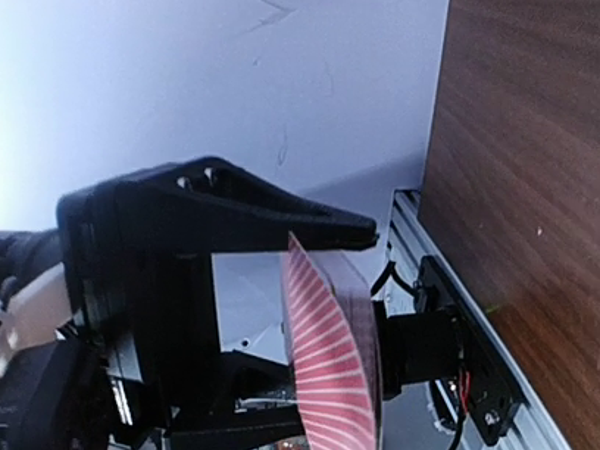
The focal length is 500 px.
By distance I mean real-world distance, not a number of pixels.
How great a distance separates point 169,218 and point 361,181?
17.86 inches

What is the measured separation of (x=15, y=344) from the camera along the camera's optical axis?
125 millimetres

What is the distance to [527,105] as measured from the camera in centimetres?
31.5

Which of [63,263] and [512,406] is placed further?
[512,406]

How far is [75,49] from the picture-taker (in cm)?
45.9

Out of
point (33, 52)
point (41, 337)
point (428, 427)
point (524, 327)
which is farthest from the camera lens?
point (428, 427)

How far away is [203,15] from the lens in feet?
1.520

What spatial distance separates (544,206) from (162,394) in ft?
0.856

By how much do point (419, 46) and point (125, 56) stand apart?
1.003ft

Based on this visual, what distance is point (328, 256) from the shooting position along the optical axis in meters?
0.151

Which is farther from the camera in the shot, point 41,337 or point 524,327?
point 524,327

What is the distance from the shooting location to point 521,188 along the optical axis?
0.331 m

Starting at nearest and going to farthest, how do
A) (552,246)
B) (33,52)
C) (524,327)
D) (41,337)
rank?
(41,337) → (552,246) → (524,327) → (33,52)

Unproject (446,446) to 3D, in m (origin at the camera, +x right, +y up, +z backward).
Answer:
(0.149, -0.228, -0.464)

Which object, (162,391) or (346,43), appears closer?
(162,391)

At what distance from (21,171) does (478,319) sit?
50.9 cm

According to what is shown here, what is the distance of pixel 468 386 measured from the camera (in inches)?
15.59

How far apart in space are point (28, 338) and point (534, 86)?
321 millimetres

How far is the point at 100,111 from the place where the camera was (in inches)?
19.57

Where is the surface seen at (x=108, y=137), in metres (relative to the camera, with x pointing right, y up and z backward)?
(-0.210, 0.097, -0.514)

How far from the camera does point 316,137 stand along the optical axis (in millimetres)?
548

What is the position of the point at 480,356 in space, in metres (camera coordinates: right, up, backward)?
(0.147, -0.107, -0.379)

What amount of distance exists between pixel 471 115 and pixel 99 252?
0.340 m
